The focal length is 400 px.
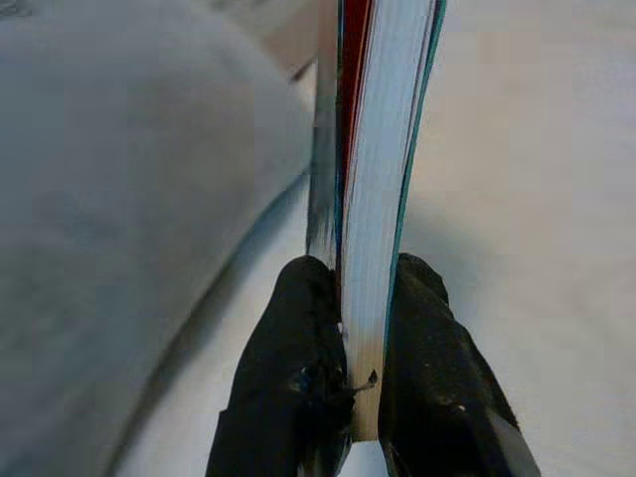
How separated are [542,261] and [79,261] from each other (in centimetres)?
28.3

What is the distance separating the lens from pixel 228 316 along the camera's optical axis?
300mm

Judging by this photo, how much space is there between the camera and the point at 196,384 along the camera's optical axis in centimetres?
26.8

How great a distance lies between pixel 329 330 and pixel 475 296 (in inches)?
8.94

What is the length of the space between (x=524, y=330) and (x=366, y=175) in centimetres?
22.8

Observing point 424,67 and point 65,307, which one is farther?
point 65,307

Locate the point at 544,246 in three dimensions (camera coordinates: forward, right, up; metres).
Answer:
(0.283, 0.161, -0.007)

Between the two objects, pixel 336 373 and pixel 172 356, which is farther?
pixel 172 356

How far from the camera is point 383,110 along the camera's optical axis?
6.2 cm

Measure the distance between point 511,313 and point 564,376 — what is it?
0.045m

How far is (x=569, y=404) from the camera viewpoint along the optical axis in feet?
0.692

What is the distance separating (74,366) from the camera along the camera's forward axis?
0.200 m

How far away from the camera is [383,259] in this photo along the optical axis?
6.4 centimetres

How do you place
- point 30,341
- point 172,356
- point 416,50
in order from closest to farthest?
point 416,50, point 30,341, point 172,356

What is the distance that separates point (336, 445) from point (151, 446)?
0.230 meters

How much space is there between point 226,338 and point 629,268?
272 millimetres

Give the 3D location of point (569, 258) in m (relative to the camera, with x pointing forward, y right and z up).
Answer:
(0.272, 0.172, -0.015)

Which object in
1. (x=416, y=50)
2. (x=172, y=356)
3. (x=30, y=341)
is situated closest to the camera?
(x=416, y=50)

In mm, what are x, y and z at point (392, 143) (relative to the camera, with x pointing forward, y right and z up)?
(62, 12, 14)

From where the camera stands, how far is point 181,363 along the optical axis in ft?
0.921

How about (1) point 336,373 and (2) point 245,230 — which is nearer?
(1) point 336,373

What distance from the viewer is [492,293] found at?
26.6 centimetres

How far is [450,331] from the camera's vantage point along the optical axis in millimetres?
64
